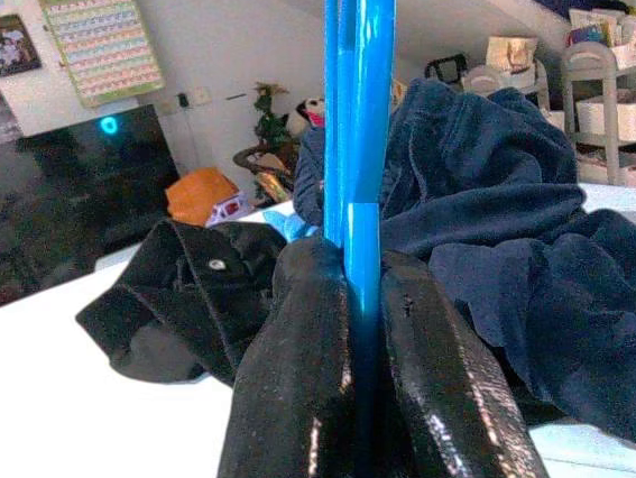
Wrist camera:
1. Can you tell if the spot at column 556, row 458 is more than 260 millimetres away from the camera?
no
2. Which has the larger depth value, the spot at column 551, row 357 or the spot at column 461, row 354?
the spot at column 551, row 357
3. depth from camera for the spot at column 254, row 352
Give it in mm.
67 millimetres
